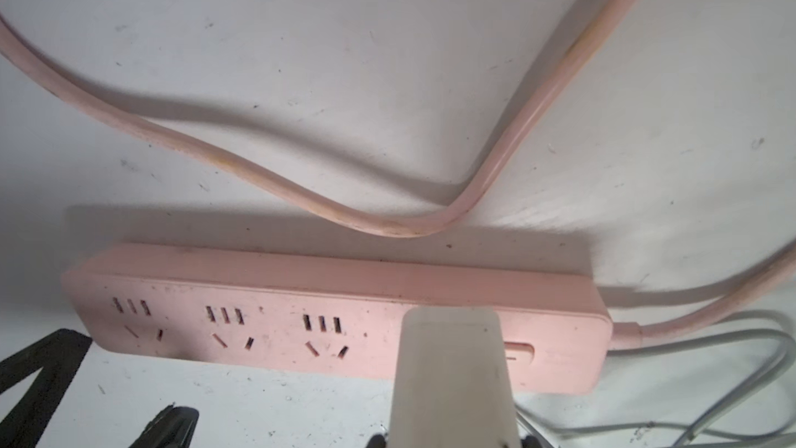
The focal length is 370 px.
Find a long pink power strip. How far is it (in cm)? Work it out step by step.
Location: (299, 313)
Opposite edges: (70, 298), (609, 337)
Span in pixels = √((609 - 70)² + (337 - 298)²) = 540 px
Actual span ≈ 22.5 cm
Depth = focal length × actual span / span in pixels = 370 × 22.5 / 540 = 15.4 cm
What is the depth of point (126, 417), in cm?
25.0
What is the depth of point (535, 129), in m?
0.134
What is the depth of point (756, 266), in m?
0.153
